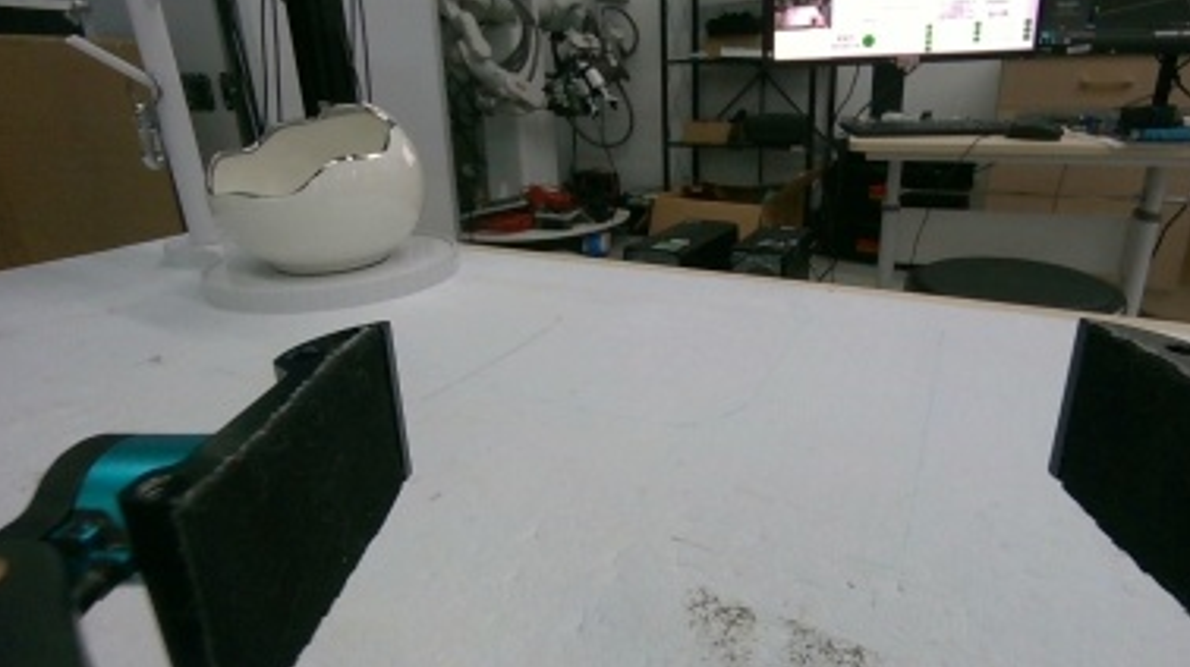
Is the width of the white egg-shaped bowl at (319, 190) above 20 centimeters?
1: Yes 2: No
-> 2
